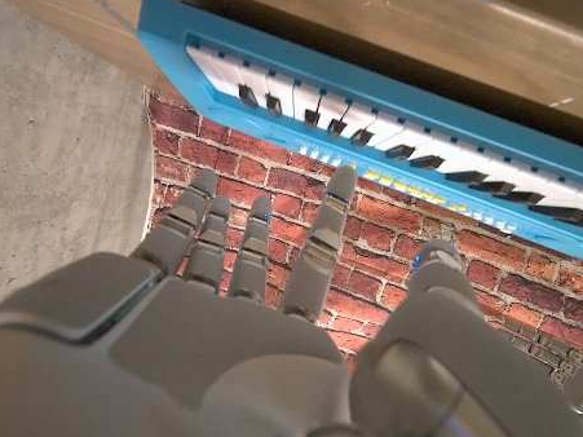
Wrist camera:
Which is nearer to us in this shot, the piano located at (406, 133) or the spot at pixel (122, 194)?
The piano located at (406, 133).
How far is the piano located at (406, 133) from the spot at pixel (48, 38) (centimetres)?
56.1 centimetres.
The spot at pixel (32, 9) from the spot at pixel (122, 194), distance (centimetres)?
47.4 centimetres.
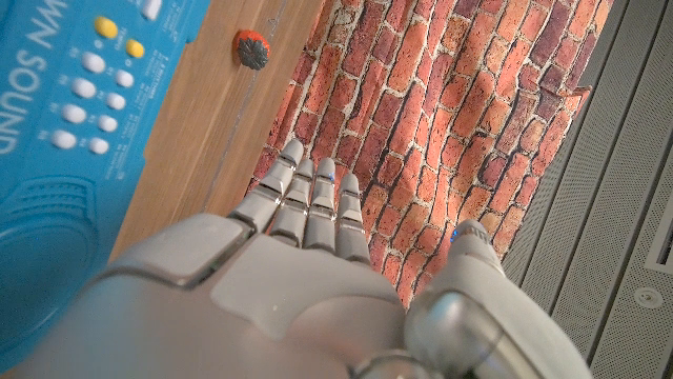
Which is nearer to us in this shot, the spot at pixel (580, 313) or the spot at pixel (153, 233)?
The spot at pixel (153, 233).
How far is the red blob located at (252, 48) from the spot at pixel (360, 39) (centimetres)?
47.0 centimetres.
The spot at pixel (294, 118) from the spot at pixel (98, 171), distance (centimetres)?
61.7 centimetres.
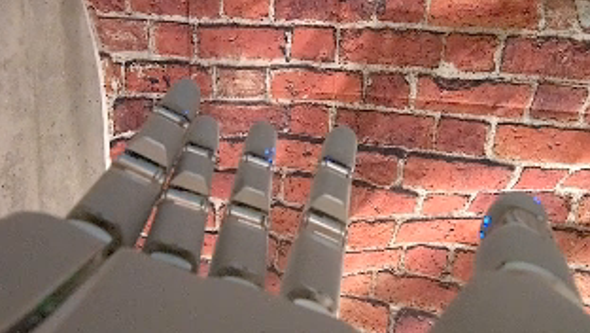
Which is nearer to us in this shot, the spot at pixel (433, 80) or the spot at pixel (375, 265)?
The spot at pixel (433, 80).
How far is the spot at pixel (165, 50) from the spot at pixel (433, 80) (centimetres)?
51.9 centimetres.
The spot at pixel (375, 265) from the spot at pixel (33, 184), distance (centimetres)?
68.1 centimetres.
